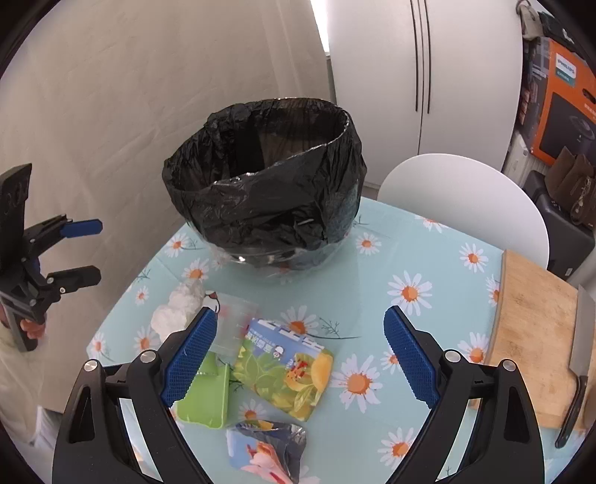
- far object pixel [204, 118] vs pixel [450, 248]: pixel [204, 118]
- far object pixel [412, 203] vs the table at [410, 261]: pixel [412, 203]
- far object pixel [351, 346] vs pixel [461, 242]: pixel [461, 242]
